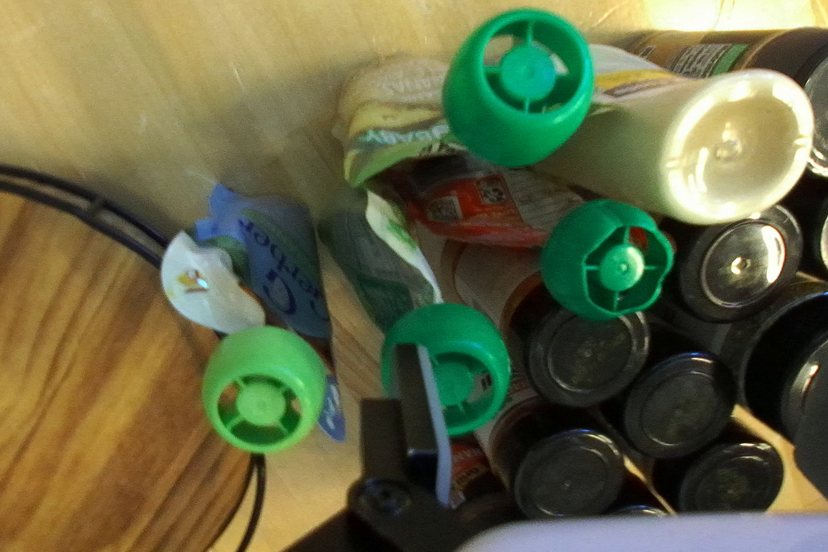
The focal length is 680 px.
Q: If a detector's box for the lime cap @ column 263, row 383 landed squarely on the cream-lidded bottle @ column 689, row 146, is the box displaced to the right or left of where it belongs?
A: right
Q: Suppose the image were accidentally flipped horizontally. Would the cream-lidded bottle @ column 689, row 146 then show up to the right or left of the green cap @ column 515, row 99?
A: left
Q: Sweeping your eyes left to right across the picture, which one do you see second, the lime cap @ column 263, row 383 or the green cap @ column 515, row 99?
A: the green cap
